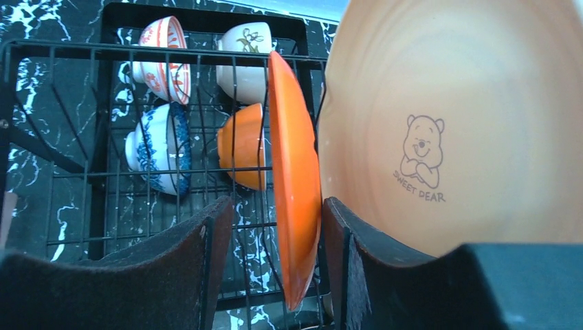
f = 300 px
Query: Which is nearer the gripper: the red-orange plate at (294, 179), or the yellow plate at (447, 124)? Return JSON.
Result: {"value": "red-orange plate"}
